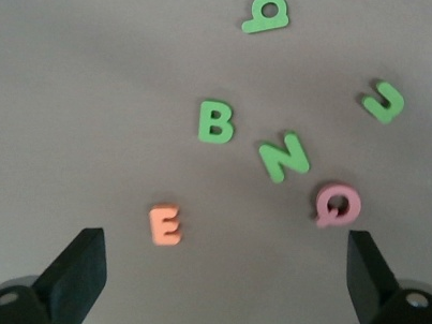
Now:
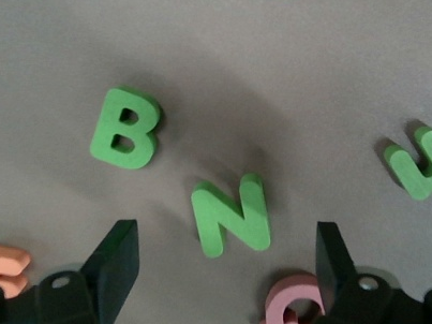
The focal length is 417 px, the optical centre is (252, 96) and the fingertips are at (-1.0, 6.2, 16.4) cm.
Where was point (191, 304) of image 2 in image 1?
[273, 214]
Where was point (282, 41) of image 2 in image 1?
[288, 53]
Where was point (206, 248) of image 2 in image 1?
[273, 178]
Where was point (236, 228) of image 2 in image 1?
[288, 163]
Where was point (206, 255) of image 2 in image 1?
[274, 183]
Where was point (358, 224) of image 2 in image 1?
[356, 146]
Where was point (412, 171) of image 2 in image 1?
[378, 108]
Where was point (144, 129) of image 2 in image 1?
[225, 119]
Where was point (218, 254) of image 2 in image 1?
[281, 180]
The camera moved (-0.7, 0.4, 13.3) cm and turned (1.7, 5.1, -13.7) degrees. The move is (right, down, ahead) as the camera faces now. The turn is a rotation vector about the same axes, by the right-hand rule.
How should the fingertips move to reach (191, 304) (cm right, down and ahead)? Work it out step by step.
Match in image 1: (273, 214)
Lens distortion: small
Corrected for the turn = (273, 214) rotated by (-1.7, -5.1, 13.7) degrees = (206, 225)
Disparity in y = 225 - 304 = -79 px
Pixels from centre = 225 - 96 = 129 px
Depth = (focal length · move down - pixels from centre · move ahead) / disparity = (417 · 0.4 - 129 · 13.3) / (-79) = (166.8 - 1715.7) / (-79) = -1548.9 / (-79) = 19.6 cm
Right of the camera = (x - centre x) · depth / focal length = (191 - 252) · 19.6 / 417 = -2.9 cm
Down from the camera = (y - centre y) · depth / focal length = (304 - 96) · 19.6 / 417 = 9.8 cm
Offset = (right, down, depth) - fingertips = (-2.9, 9.8, 19.6) - (-1.0, 6.2, 16.4) = (-1.9, 3.6, 3.2) cm
If I closed now, would that point be between the fingertips? no
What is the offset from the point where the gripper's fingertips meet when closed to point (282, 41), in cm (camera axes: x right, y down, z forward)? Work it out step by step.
Match in image 1: (288, 53)
Lens distortion: small
Corrected for the turn = (288, 53) rotated by (-1.7, -5.1, 13.7) degrees = (259, 71)
Disparity in y = 71 - 41 = 30 px
Pixels from centre = 71 - 96 = -25 px
Depth = (focal length · move down - pixels from centre · move ahead) / disparity = (417 · 0.4 - (-25) · 13.3) / 30 = (166.8 - (-332.5)) / 30 = 499.3 / 30 = 16.6 cm
Right of the camera = (x - centre x) · depth / focal length = (282 - 252) · 16.6 / 417 = 1.2 cm
Down from the camera = (y - centre y) · depth / focal length = (41 - 96) · 16.6 / 417 = -2.2 cm
Offset = (right, down, depth) - fingertips = (1.2, -2.2, 16.6) - (-1.0, 6.2, 16.4) = (2.2, -8.4, 0.2) cm
If I closed now, would that point be between the fingertips? no
